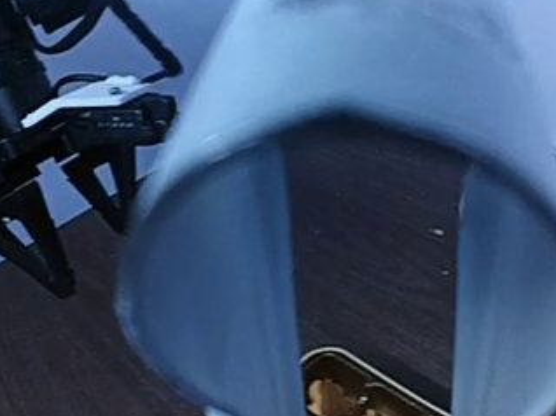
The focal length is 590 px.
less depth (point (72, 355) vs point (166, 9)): Point (72, 355).
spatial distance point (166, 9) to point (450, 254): 480 millimeters.
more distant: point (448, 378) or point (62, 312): Point (62, 312).
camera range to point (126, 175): 410 millimeters.
